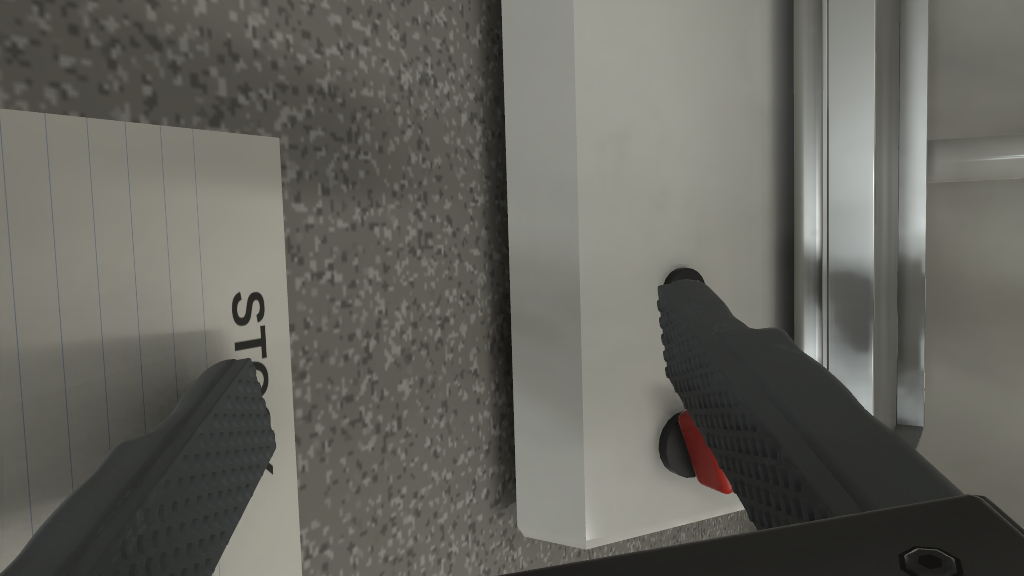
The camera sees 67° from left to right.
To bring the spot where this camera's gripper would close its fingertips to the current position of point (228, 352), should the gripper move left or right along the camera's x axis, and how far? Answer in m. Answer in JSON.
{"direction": "left", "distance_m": 0.058}

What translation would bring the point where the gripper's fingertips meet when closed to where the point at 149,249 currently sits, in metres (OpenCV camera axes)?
(-0.069, -0.027, -0.011)

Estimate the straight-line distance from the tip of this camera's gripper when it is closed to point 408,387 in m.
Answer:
0.071

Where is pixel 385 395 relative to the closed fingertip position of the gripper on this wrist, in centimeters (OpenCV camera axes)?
(-2.8, 1.5, 5.7)

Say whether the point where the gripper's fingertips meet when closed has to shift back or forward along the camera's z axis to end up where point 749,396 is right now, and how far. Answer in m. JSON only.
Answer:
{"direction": "back", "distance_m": 0.063}

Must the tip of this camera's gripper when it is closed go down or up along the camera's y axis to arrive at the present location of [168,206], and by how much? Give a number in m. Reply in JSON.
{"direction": "up", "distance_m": 0.037}

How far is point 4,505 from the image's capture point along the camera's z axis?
0.487 ft

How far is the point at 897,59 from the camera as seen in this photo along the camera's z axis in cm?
47.7

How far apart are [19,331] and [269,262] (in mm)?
63

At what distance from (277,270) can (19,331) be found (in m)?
0.065

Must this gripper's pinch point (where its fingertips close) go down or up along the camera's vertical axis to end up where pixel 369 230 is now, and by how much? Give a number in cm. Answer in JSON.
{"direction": "up", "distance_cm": 3.6}

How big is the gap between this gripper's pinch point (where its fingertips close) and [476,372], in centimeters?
10.0

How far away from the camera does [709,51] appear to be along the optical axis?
0.285 m

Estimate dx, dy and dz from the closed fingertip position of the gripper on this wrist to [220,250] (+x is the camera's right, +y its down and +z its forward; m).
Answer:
(-0.059, -0.028, 0.005)

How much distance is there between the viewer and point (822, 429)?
0.107 meters

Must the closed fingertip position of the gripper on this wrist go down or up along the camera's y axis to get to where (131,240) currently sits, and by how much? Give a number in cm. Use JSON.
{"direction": "up", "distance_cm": 2.9}

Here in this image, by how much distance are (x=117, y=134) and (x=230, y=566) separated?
0.106 metres

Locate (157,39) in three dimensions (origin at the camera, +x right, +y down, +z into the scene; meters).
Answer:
(-0.079, -0.056, 0.174)

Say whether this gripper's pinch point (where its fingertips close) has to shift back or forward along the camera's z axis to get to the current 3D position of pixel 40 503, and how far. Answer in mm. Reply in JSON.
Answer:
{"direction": "back", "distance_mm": 30}

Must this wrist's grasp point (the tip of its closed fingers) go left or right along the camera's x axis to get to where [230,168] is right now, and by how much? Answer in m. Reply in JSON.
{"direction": "left", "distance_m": 0.057}
